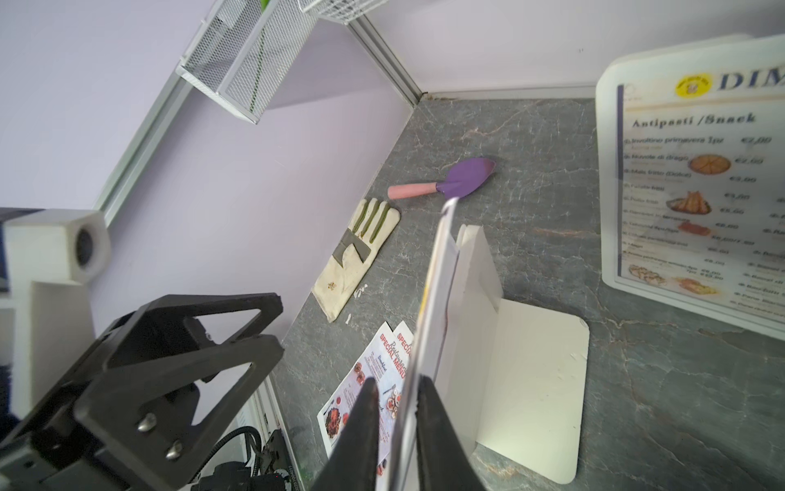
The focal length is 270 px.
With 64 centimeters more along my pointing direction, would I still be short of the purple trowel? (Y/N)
N
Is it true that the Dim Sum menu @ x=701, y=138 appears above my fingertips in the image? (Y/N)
Y
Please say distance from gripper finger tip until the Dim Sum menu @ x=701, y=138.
Approx. 21.0 centimeters
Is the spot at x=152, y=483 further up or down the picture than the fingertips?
Down
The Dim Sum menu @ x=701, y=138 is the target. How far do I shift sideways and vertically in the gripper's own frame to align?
Right 17.2 centimeters; up 6.6 centimeters
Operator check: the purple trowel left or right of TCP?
Right
